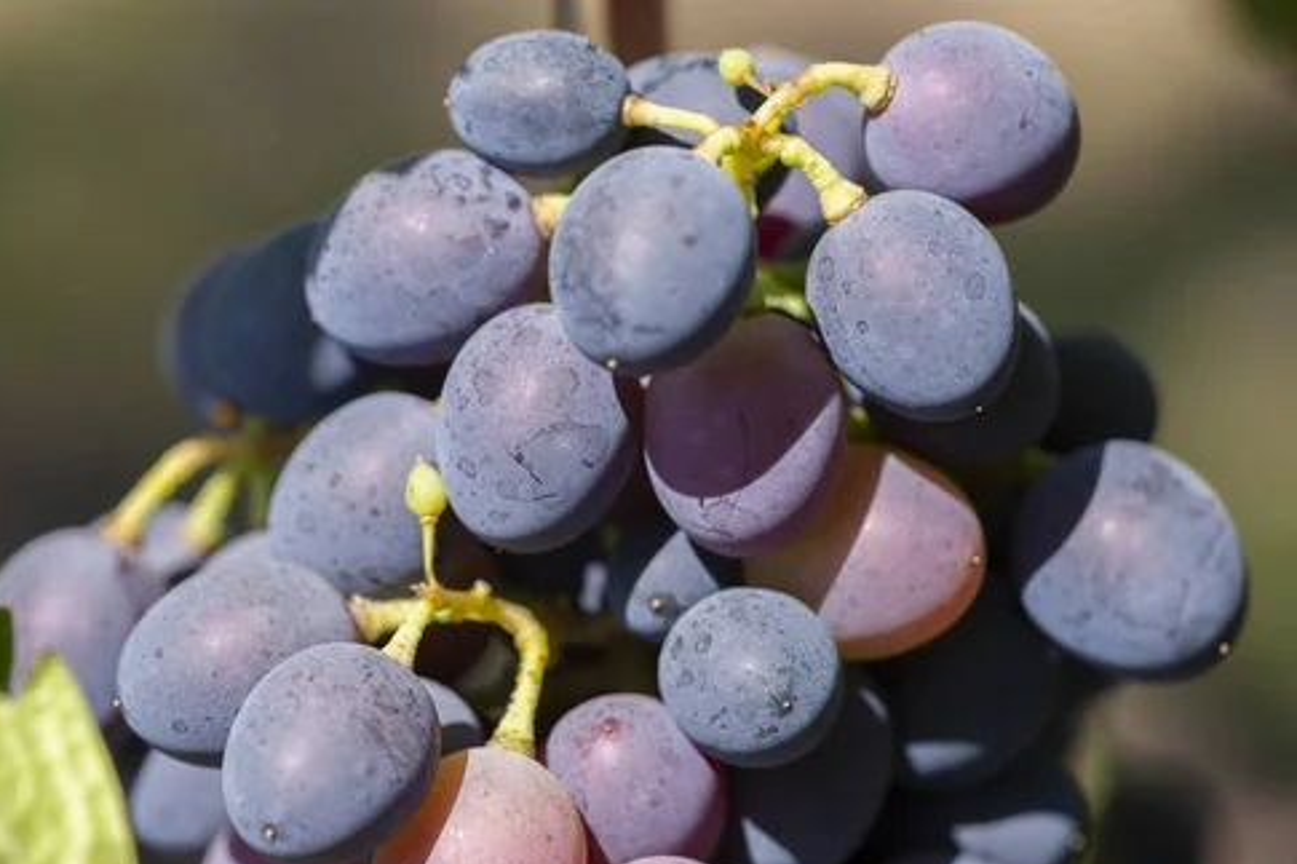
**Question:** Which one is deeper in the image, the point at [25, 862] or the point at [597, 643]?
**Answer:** The point at [597, 643].

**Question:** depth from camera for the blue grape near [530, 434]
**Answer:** Around 26.4 centimetres.

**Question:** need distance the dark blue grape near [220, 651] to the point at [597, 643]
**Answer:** Around 4.1 centimetres.

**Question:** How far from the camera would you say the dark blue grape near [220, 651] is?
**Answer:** Around 27.2 centimetres.

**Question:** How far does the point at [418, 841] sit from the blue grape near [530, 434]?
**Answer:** Around 3.6 centimetres.

